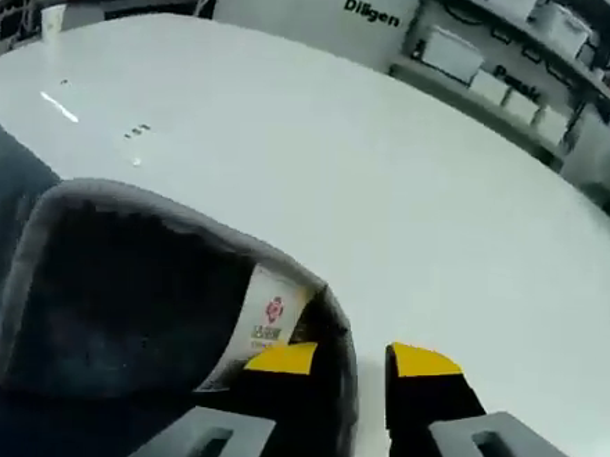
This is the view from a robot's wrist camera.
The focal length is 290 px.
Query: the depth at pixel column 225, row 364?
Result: ~8.8 cm
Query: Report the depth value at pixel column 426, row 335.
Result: ~14.3 cm
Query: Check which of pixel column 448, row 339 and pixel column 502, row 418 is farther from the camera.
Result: pixel column 448, row 339
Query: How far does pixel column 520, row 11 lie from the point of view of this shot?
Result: ~94.5 cm
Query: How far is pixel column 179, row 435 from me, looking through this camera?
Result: ~5.1 cm
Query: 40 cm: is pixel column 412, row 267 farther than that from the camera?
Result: no
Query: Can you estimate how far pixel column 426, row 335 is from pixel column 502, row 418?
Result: ~9.6 cm
